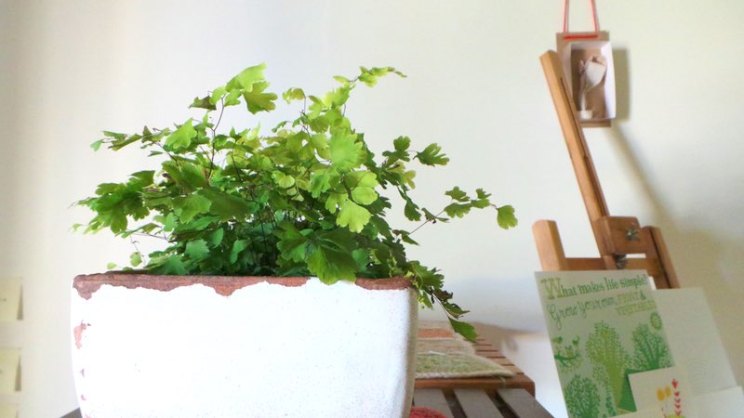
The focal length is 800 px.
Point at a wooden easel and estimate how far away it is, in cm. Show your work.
Location: (597, 211)
Edge pixels: (541, 57), (657, 287)
Apparent span = sqrt((657 - 541)^2 + (287 - 57)^2) = 258 px
Physical span ≈ 27.1 cm
Depth = focal length * physical span / apparent span = 800 * 27.1 / 258 = 84.0 cm
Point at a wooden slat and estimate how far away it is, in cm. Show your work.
Location: (576, 144)
Edge pixels: (548, 51), (605, 254)
Apparent span = sqrt((605 - 548)^2 + (254 - 51)^2) = 211 px
Physical span ≈ 22.7 cm
Depth = focal length * physical span / apparent span = 800 * 22.7 / 211 = 86.1 cm
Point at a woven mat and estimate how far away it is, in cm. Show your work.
Location: (450, 355)
Edge pixels: (417, 343), (512, 375)
Apparent span = sqrt((512 - 417)^2 + (375 - 343)^2) = 100 px
Physical span ≈ 9.5 cm
Depth = focal length * physical span / apparent span = 800 * 9.5 / 100 = 76.0 cm
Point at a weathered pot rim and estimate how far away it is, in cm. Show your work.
Location: (215, 282)
Edge pixels: (73, 282), (410, 282)
Apparent span = 410 - 73 = 337 px
Physical span ≈ 18.3 cm
Depth = focal length * physical span / apparent span = 800 * 18.3 / 337 = 43.4 cm
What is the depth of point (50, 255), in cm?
93.9
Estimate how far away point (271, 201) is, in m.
0.454
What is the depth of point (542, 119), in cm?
101.2
